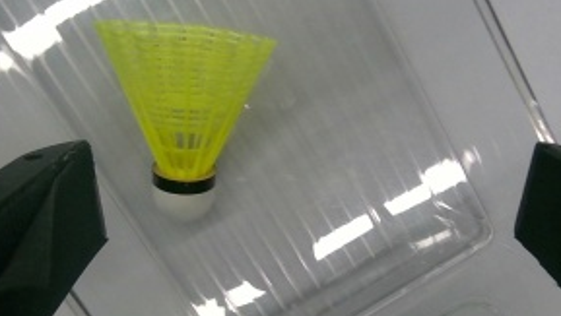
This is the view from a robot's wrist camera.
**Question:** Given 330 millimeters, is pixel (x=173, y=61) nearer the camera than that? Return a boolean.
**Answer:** true

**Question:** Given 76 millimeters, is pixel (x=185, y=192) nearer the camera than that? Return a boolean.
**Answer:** false

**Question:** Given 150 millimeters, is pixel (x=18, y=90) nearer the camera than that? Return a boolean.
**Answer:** false

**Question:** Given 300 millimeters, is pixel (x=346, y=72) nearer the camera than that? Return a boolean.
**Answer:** true

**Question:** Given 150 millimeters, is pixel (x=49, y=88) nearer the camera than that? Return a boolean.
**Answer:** false

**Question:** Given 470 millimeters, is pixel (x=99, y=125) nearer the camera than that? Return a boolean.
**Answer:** true

